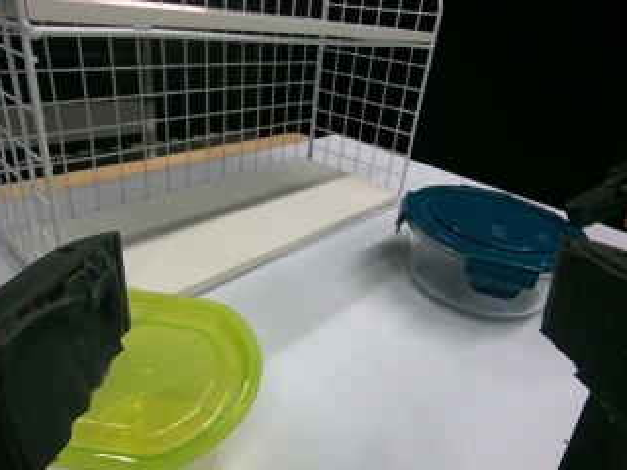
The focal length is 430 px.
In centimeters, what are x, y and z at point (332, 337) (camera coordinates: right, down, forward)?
(1.3, 7.5, 31.2)

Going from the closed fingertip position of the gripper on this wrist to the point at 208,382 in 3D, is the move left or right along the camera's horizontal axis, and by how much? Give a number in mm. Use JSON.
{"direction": "left", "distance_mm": 52}

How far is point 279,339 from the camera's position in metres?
0.303

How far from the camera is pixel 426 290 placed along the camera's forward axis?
1.249 ft

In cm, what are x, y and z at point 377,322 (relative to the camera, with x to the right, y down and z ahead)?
(4.9, 6.8, 33.4)

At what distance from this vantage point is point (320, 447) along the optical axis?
0.766ft

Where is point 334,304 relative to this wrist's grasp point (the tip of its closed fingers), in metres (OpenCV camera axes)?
(0.012, 0.049, 0.233)

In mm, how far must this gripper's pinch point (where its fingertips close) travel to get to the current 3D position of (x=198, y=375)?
115

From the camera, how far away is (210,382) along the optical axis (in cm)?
19.0

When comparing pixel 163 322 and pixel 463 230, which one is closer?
pixel 163 322

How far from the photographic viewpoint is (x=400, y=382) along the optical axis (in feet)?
0.925

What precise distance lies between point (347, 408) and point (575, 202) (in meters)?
0.278

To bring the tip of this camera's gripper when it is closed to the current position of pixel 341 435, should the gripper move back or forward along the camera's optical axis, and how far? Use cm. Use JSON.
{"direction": "forward", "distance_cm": 12.8}

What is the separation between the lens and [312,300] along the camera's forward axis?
1.141 ft

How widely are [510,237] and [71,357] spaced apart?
0.350 m

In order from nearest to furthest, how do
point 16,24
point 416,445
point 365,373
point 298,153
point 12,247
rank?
point 16,24
point 416,445
point 365,373
point 12,247
point 298,153

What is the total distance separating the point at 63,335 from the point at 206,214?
0.369 m

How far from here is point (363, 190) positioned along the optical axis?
1.746 ft

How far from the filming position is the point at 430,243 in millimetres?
348

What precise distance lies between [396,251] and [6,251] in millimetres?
357

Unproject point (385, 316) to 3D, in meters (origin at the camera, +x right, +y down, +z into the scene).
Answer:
(0.057, 0.065, 0.342)

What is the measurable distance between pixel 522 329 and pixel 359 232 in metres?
0.184

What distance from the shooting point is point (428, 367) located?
299 mm

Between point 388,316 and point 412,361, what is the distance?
48 mm

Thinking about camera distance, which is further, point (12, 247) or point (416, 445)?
point (12, 247)

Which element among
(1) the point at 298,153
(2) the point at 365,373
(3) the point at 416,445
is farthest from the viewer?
(1) the point at 298,153

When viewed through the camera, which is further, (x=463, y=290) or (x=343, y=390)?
(x=463, y=290)
